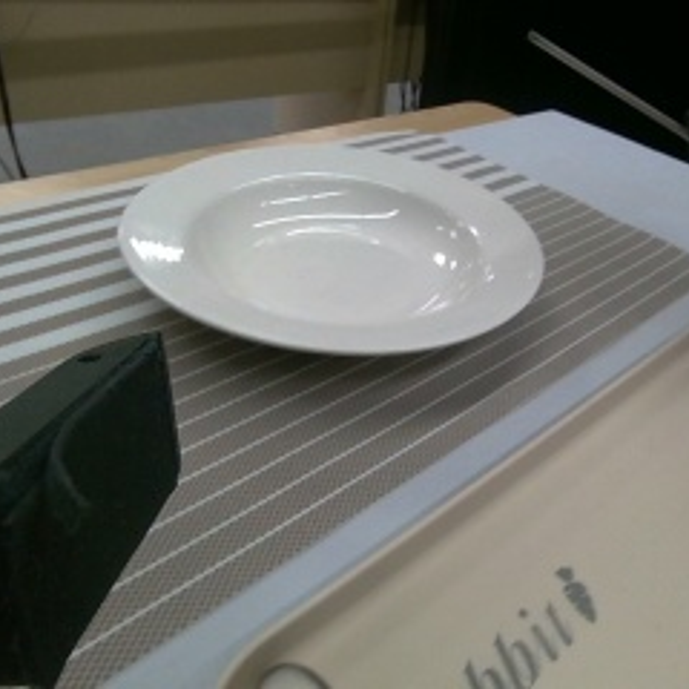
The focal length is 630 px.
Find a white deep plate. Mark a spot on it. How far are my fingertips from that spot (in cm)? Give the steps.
Where the fingertips would meet: at (468, 355), depth ≈ 11.2 cm
White deep plate: at (325, 248), depth ≈ 36.2 cm
Forward = object depth - fingertip depth = 36.2 - 11.2 = 25.0 cm
Right of the fingertips ≈ -6.1 cm
Down from the fingertips ≈ -5.8 cm
Total distance = sqrt(forward^2 + right^2 + down^2) = sqrt(25.0^2 + (-6.1)^2 + (-5.8)^2) = 26.4 cm
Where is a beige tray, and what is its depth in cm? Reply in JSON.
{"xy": [630, 566], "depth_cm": 22.1}
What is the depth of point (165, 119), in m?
2.439
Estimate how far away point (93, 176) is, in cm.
45.4
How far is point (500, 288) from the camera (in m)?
0.307
